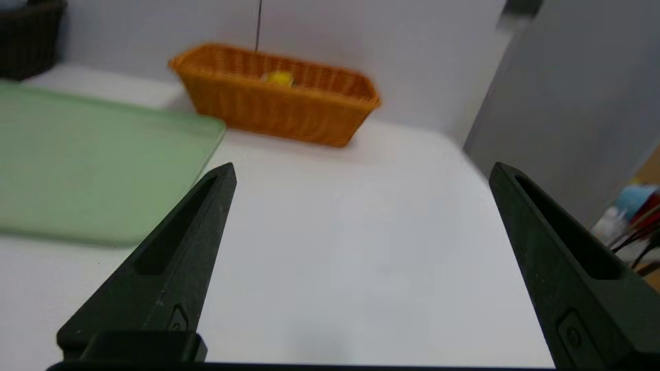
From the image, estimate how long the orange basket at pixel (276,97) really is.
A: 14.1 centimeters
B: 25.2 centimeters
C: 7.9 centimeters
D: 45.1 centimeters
B
